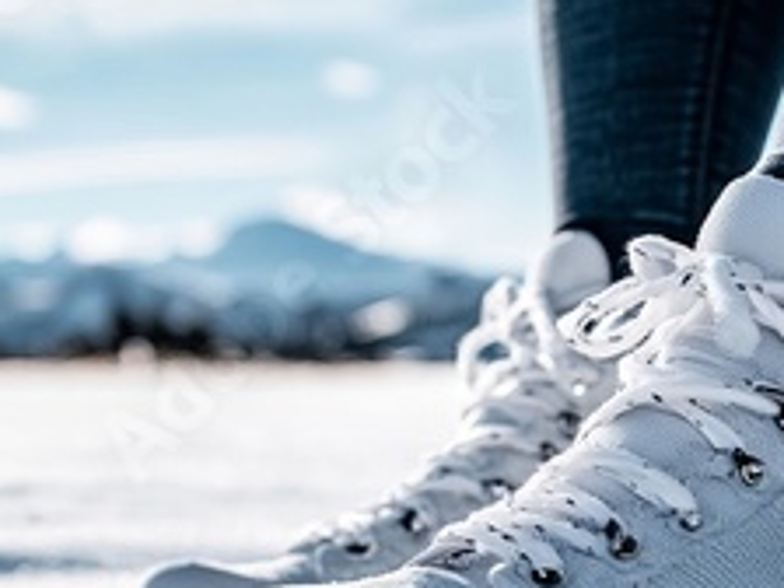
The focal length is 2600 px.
Operator: Please give distance of the white sneaker located at x=656, y=575 from the shoelace located at x=666, y=386. Answer in a sentence.
Robot: distance from the white sneaker located at x=656, y=575 to the shoelace located at x=666, y=386 is roughly 7.1 centimetres
